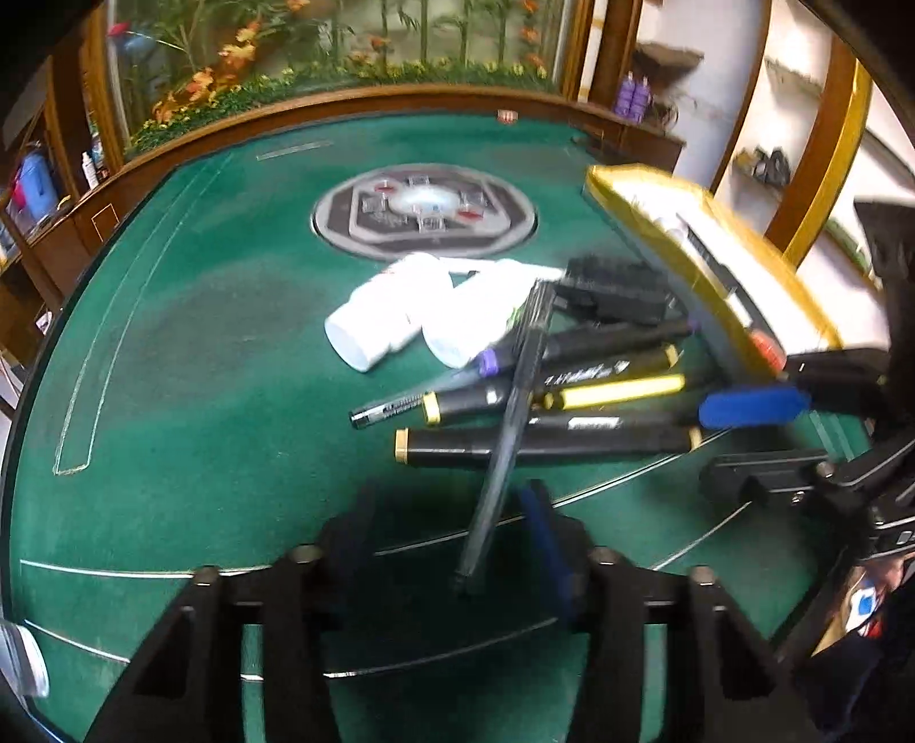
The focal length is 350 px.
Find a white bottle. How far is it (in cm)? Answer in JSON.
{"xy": [382, 315], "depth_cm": 15.2}
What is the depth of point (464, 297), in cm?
16.4
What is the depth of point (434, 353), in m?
0.174
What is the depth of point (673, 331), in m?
0.173
